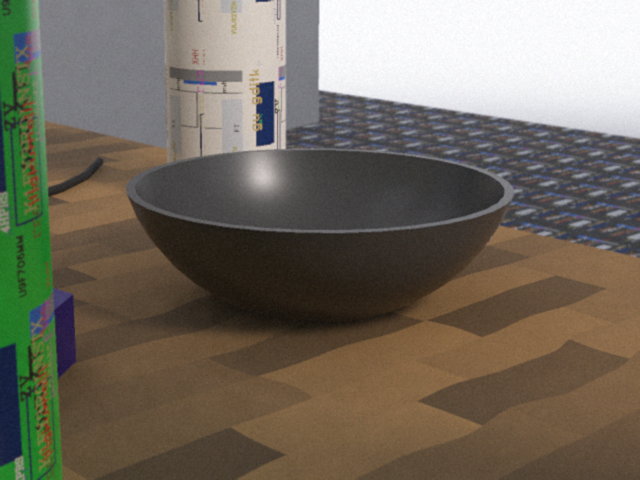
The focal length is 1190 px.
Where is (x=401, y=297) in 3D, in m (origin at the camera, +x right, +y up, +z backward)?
(0.025, -0.018, -0.364)

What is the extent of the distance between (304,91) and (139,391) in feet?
17.003

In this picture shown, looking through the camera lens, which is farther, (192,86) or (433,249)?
(192,86)

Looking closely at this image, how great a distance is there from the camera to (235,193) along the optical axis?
44.1cm

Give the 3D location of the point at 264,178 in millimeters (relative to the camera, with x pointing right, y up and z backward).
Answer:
(-21, 23, -448)

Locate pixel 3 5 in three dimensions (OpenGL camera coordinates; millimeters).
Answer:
(-55, 41, -207)

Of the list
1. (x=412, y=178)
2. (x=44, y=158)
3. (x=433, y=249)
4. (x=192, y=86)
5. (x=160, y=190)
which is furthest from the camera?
(x=192, y=86)

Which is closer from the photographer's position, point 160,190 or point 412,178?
point 160,190

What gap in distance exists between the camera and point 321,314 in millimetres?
365

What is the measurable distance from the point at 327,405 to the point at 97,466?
0.214ft

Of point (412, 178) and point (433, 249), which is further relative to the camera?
point (412, 178)

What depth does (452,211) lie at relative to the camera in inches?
16.66

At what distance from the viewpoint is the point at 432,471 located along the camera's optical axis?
0.906 ft

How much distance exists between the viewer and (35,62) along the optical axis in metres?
0.220

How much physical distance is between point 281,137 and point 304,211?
0.296 feet

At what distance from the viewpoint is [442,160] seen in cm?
43.5

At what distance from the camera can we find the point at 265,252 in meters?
0.340

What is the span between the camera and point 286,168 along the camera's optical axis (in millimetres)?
451

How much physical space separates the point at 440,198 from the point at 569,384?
0.118 meters

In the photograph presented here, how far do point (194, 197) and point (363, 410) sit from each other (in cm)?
14.4

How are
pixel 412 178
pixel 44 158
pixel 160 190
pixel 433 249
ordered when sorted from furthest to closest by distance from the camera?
pixel 412 178
pixel 160 190
pixel 433 249
pixel 44 158

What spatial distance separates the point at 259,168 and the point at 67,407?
16.1cm

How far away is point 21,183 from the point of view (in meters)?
0.217
